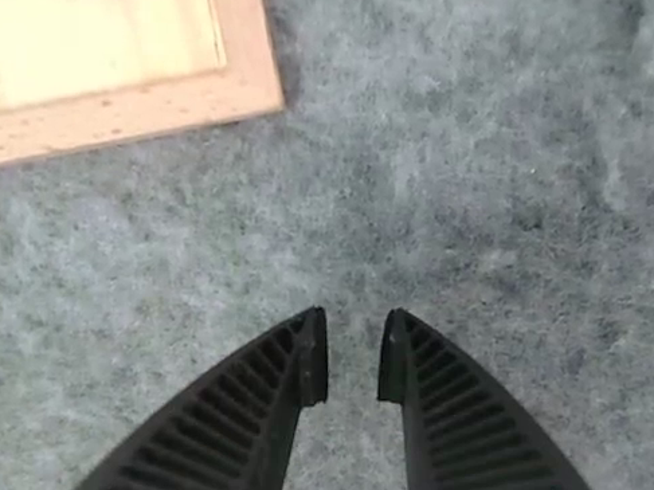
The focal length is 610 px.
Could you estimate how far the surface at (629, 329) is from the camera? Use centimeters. About 14.9 cm
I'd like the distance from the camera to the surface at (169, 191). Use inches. About 5.6 in
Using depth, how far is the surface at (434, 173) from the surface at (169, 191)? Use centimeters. About 6.2 cm
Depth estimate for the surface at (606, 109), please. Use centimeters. About 14.3 cm
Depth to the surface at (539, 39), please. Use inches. About 5.5 in
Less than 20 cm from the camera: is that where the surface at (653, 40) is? Yes
